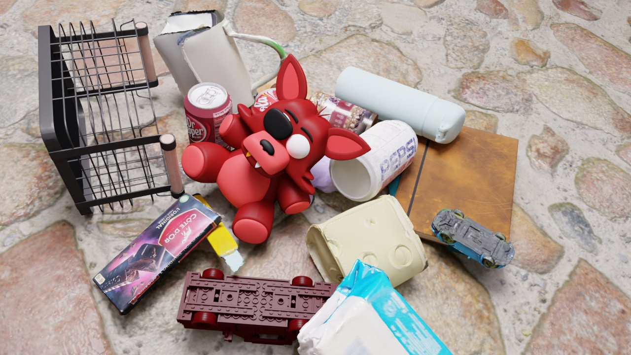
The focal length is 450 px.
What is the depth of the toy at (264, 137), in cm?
56.9
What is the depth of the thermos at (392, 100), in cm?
72.7
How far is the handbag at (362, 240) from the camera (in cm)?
56.3
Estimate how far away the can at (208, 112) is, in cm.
63.7
